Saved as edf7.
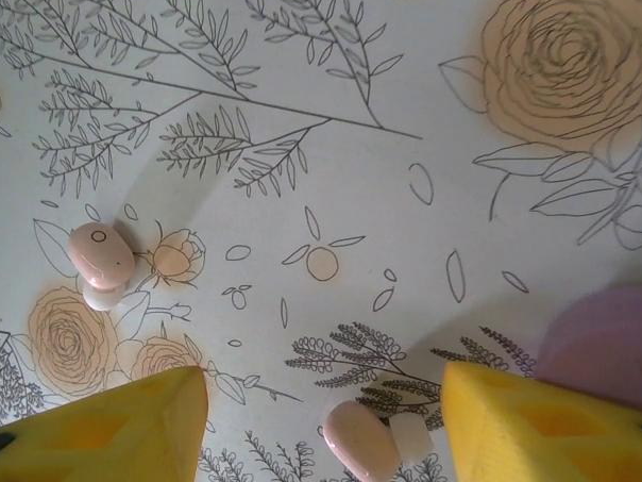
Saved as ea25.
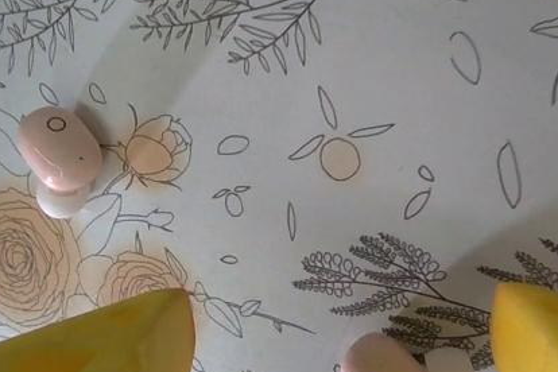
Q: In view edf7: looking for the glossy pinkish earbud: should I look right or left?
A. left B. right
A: A.
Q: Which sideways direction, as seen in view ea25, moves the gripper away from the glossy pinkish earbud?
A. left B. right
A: B.
